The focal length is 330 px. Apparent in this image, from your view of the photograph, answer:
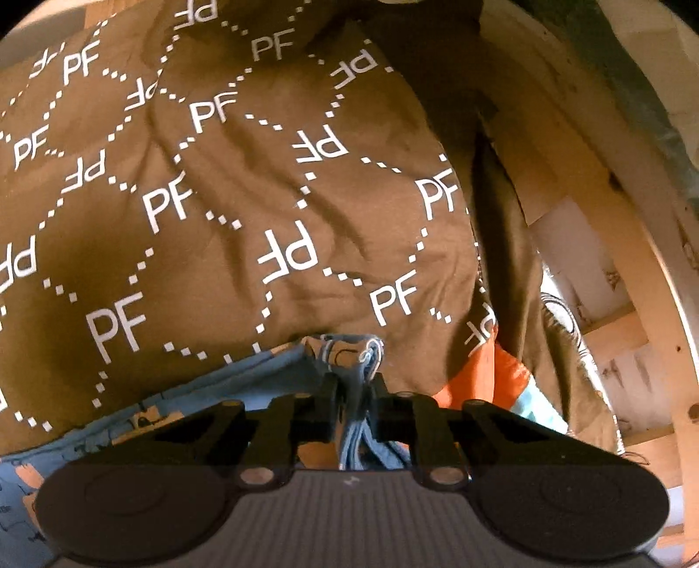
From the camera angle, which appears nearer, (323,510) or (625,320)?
(323,510)

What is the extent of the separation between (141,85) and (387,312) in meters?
0.240

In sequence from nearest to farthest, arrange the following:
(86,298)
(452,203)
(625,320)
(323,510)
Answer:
(323,510) < (86,298) < (452,203) < (625,320)

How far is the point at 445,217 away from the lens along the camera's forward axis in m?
0.190

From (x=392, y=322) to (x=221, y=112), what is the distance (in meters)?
0.168

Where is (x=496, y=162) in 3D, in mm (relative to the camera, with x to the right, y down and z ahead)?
(132, -128, 256)

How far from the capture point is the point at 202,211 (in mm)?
155

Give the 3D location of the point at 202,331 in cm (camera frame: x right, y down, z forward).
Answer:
(-7.5, 1.5, 14.9)

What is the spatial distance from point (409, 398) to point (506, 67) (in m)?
0.353

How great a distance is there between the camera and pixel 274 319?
0.168 meters

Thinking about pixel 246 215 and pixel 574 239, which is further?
pixel 574 239

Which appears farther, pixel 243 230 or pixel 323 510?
pixel 243 230

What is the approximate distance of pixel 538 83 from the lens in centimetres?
24.3

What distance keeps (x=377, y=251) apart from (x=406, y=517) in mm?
147

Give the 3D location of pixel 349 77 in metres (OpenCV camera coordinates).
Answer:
(-0.003, -0.147, 0.175)

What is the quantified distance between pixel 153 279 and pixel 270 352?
2.87 inches

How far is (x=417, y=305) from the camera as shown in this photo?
0.660 feet

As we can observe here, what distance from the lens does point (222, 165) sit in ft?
0.512

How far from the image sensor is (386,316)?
19.7 centimetres

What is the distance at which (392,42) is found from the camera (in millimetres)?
178

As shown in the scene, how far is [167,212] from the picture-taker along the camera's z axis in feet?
0.492

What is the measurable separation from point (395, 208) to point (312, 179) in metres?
0.049

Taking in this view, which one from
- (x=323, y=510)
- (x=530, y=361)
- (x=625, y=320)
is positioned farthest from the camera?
(x=625, y=320)
